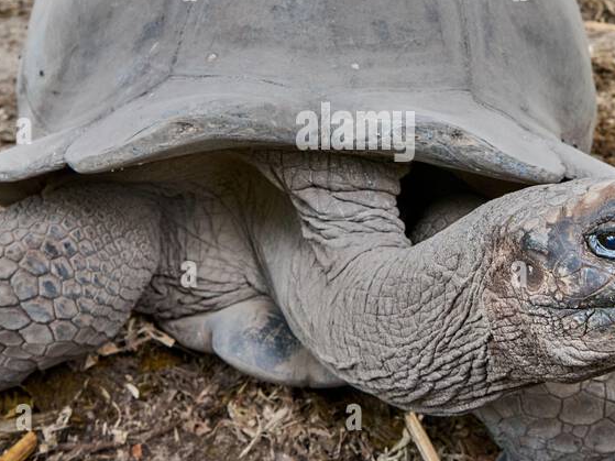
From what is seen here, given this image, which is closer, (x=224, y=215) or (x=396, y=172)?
(x=396, y=172)

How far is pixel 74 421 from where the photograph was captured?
6.08 ft

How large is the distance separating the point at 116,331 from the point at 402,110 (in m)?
0.84

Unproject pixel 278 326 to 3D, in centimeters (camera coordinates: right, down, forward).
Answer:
(-6, 20, 181)

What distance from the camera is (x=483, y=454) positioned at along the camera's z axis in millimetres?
1717

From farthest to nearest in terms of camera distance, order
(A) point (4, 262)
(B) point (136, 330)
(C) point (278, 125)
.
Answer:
(B) point (136, 330) → (A) point (4, 262) → (C) point (278, 125)

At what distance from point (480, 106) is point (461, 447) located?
71 centimetres

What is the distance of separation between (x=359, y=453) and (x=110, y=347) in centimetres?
65

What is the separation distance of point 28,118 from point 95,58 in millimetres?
331

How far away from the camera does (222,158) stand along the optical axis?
1714 millimetres

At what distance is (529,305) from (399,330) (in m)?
0.28

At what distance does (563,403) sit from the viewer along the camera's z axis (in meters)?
1.49

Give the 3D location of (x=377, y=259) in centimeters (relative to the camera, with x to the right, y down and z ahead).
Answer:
(12, 5, 140)

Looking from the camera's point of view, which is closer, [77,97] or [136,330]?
[77,97]

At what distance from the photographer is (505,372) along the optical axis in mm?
1192

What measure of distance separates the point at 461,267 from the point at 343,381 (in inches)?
18.5

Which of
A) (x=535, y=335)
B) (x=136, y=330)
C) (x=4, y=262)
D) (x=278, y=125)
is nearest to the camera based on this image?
(x=535, y=335)

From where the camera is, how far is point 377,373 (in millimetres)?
1364

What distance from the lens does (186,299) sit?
1.93 meters

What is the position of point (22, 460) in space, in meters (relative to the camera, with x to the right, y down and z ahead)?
(-0.58, 0.47, 1.77)

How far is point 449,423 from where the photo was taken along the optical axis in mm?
1790

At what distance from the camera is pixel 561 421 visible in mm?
1491

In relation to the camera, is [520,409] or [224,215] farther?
[224,215]
